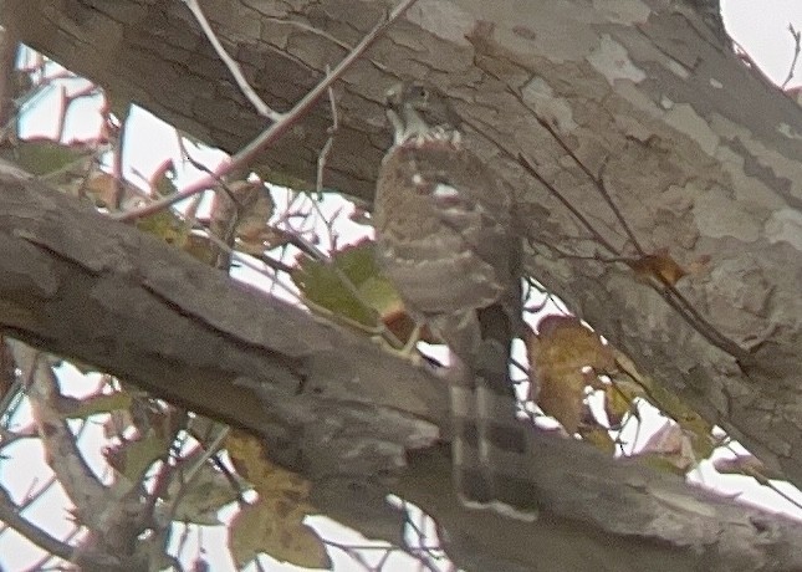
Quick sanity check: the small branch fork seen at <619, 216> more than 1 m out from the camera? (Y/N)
Y
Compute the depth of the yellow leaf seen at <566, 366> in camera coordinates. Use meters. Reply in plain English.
Depth: 1.92 m.
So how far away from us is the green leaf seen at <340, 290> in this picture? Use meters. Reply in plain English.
1.91 m or so.
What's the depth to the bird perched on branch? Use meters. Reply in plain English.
I'd estimate 1.81 m.
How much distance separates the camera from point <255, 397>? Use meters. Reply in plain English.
Roughly 1.62 m from the viewpoint.
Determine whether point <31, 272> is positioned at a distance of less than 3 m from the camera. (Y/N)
Y
